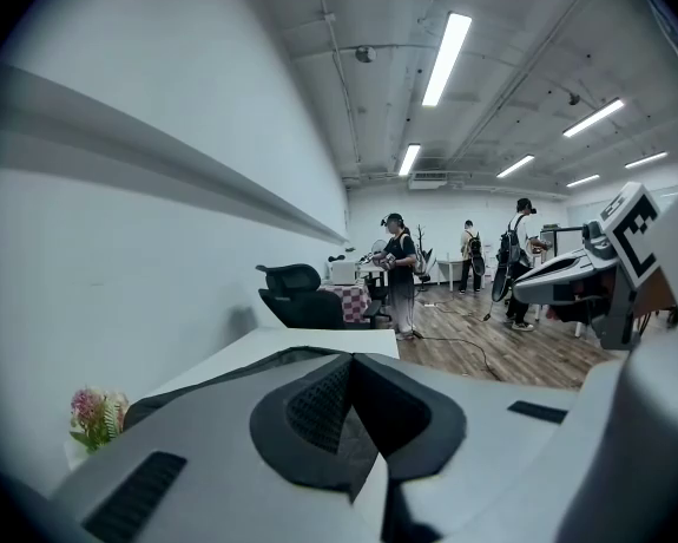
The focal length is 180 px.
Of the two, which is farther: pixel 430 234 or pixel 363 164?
pixel 430 234

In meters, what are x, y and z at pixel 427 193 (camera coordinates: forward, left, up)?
(4.437, -2.491, 2.233)

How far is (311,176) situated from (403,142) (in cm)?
253.7

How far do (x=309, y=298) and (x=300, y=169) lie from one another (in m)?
1.298

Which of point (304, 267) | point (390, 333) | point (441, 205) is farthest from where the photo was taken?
point (441, 205)

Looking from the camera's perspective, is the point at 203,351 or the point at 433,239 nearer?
the point at 203,351

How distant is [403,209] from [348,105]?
324.8 centimetres

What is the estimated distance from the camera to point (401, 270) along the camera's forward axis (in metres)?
1.907

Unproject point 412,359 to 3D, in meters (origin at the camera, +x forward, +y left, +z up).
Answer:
(1.575, -0.713, -0.876)

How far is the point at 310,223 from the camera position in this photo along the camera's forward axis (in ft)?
6.828

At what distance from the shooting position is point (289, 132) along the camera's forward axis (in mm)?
1246

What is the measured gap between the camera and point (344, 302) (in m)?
1.868

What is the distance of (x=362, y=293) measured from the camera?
72.19 inches

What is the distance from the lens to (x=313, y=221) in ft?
6.546

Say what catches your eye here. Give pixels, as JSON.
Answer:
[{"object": "white table", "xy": [308, 341]}]

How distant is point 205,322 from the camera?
67.7cm

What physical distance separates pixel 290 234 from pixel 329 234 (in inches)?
56.11

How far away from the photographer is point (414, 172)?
3.803 metres
